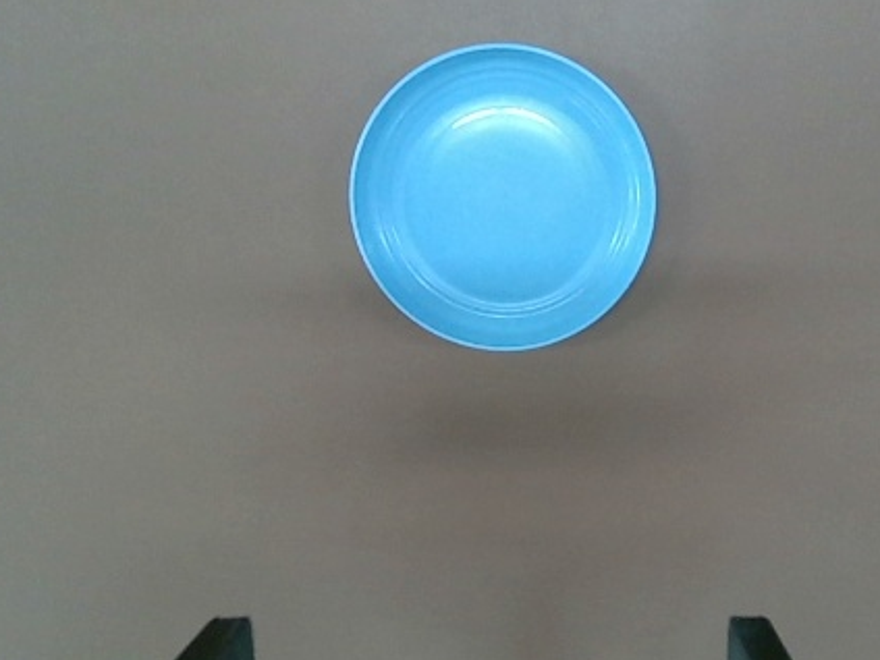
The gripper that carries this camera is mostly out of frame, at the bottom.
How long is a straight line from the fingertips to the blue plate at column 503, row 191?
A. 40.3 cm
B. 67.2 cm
A
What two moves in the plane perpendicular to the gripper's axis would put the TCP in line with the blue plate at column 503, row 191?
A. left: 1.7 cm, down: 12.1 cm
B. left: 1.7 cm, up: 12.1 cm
B
